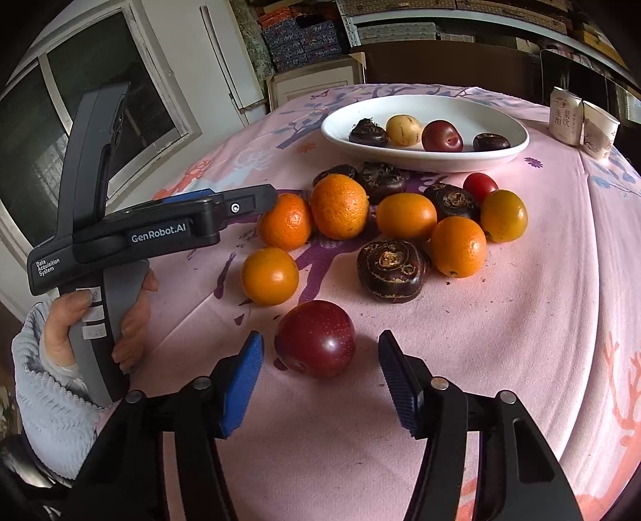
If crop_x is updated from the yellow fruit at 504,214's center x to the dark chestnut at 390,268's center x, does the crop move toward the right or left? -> left
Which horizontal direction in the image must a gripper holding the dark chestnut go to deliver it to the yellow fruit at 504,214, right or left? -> right
